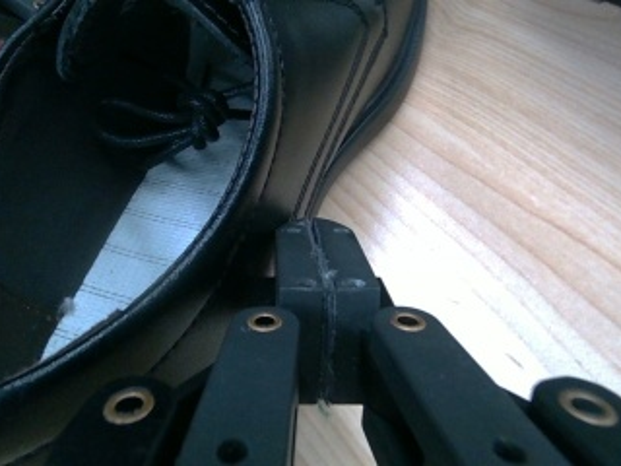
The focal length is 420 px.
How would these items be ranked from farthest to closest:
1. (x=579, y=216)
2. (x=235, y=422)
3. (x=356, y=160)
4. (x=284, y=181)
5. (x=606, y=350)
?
1. (x=356, y=160)
2. (x=579, y=216)
3. (x=606, y=350)
4. (x=284, y=181)
5. (x=235, y=422)

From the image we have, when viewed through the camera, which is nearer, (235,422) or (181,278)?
(235,422)

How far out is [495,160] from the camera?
0.548ft

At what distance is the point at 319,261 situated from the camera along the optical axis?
0.088m

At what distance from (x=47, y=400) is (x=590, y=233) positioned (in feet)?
0.532

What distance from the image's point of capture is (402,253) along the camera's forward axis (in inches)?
6.07

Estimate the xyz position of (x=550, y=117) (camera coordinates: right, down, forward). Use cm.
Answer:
(9.3, -4.5, 17.2)

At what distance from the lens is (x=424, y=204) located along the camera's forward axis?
0.162m

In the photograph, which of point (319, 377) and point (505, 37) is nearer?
point (319, 377)

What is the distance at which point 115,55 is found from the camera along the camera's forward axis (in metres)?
0.153

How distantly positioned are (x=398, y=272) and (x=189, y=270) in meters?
0.092

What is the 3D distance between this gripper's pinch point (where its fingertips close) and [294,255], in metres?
0.023

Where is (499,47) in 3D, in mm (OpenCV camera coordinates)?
(83, -82, 193)

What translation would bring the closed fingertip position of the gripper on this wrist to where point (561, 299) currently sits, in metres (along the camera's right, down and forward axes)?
(0.080, 0.015, 0.027)

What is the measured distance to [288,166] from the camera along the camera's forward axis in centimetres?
9.6

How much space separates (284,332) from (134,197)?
0.136m

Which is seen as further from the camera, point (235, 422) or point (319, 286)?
point (319, 286)

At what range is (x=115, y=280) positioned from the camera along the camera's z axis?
0.165 metres

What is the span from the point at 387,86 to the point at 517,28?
70 millimetres

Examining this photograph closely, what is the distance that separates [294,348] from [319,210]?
10.5cm

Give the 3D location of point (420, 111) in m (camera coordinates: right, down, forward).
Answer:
(0.046, -0.052, 0.183)

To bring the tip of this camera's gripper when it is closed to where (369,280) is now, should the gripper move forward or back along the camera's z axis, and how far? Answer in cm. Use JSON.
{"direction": "back", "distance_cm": 3.1}

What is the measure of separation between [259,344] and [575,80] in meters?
0.179

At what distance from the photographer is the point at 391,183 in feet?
0.553

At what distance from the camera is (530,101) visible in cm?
17.7

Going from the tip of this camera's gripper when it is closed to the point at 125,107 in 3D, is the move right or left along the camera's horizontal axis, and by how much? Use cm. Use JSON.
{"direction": "left", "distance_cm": 7.4}

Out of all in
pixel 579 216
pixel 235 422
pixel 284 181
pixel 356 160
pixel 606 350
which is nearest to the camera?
pixel 235 422
